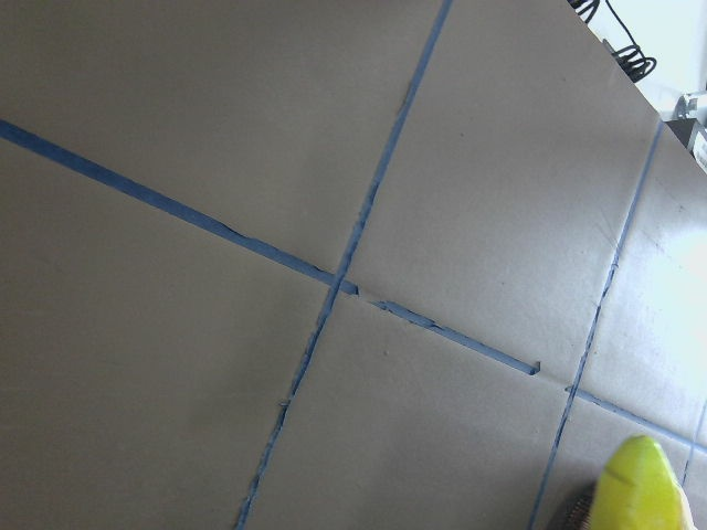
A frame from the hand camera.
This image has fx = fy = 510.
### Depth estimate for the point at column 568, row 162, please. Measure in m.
around 0.608 m

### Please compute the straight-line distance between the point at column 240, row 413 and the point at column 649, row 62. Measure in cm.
around 74.0 cm

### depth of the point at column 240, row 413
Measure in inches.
around 15.9 in

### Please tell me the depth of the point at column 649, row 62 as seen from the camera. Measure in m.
around 0.739 m

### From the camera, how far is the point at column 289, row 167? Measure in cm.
around 40.9 cm

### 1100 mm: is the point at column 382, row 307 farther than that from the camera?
no

